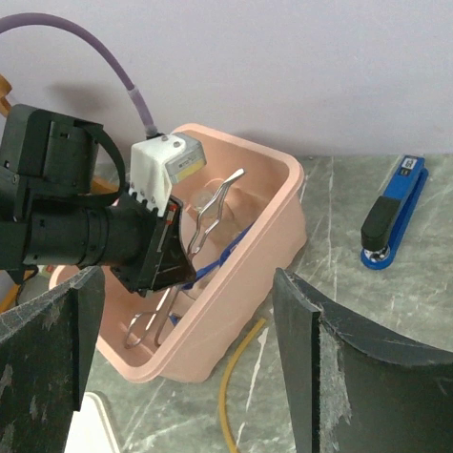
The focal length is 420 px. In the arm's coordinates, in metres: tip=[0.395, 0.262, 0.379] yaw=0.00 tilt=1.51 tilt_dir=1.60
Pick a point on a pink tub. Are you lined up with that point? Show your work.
Pink tub: at (195, 355)
Where the gripper would land if lowered straight down: (352, 441)
Offset right in the image ≈ -0.140 m
Offset up in the image ≈ 0.084 m
Image right, in the arm's axes = (cos(yaw), sin(yaw)) = (cos(0.00), sin(0.00)) = (1.000, 0.000)
Image up, in the arm's axes = (-sin(yaw), cos(yaw)) = (0.000, 1.000)
Move = offset right * image right + offset up * image up = -0.140 * (1.000, 0.000) + 0.084 * (0.000, 1.000) = (-0.140, 0.084) m
New position = tip + move = (0.395, 0.262) + (-0.140, 0.084) = (0.255, 0.346) m
Length of the move = sqrt((-0.140)^2 + 0.084^2) = 0.163 m
Lined up (within 0.02 m)? 0.163 >= 0.02, so no
